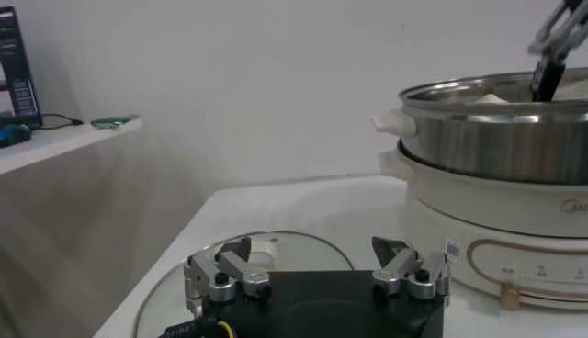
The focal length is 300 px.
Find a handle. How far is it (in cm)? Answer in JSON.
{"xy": [395, 122], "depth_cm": 36.8}
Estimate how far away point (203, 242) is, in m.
0.54
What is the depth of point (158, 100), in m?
0.72
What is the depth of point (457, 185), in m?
0.32
